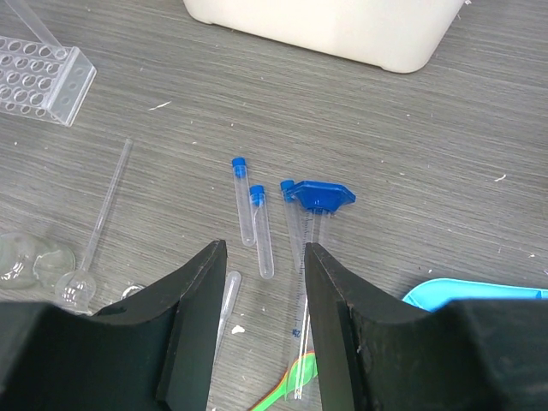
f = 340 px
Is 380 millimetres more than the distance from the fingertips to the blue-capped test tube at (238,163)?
yes
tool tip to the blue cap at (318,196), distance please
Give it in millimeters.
About 129 millimetres from the blue cap at (318,196).
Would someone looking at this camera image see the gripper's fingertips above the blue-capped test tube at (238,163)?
No.
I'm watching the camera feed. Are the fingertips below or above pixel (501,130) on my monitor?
In the photo, the fingertips are below pixel (501,130).
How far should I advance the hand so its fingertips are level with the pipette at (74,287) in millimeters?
Around 50 millimetres forward.
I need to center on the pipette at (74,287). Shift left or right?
For the pipette at (74,287), it's left.
